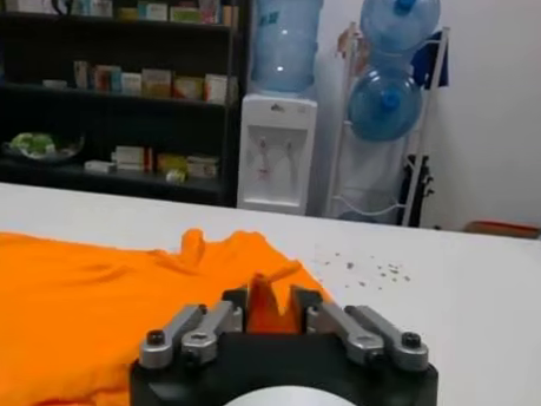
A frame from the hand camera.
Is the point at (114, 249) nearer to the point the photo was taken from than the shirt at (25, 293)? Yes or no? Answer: no
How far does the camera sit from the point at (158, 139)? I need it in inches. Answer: 79.1 inches
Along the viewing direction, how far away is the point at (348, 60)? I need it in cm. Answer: 150.7 centimeters
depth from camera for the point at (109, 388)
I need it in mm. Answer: 288 millimeters
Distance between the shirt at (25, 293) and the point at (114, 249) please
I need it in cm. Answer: 11.7 centimeters
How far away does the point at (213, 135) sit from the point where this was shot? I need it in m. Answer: 1.975 meters
